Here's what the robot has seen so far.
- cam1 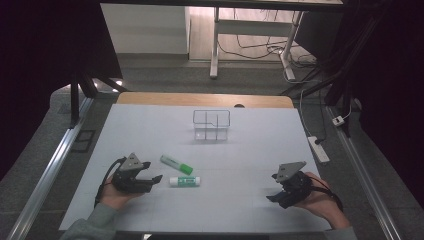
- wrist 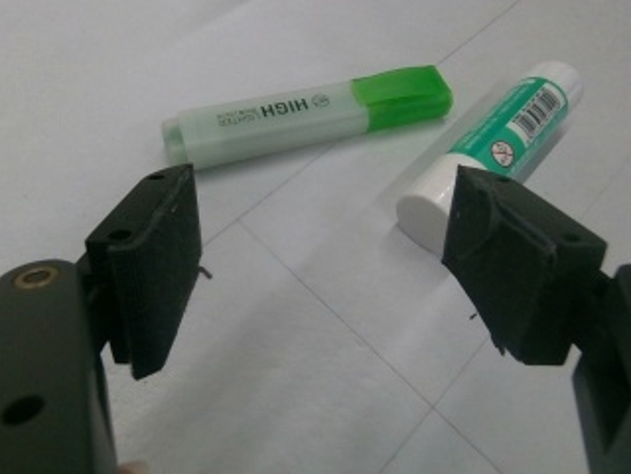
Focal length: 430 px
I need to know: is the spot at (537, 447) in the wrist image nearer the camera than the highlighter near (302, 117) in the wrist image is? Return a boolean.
true
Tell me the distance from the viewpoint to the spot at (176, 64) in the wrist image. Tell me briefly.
About 19.8 cm.
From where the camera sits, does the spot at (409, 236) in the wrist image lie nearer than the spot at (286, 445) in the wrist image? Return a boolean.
false
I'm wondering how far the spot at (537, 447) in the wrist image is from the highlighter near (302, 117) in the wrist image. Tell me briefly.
That's roughly 13.8 cm.
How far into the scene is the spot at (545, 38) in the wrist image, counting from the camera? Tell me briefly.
About 22.4 cm from the camera.
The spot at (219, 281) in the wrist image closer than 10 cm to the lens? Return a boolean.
false
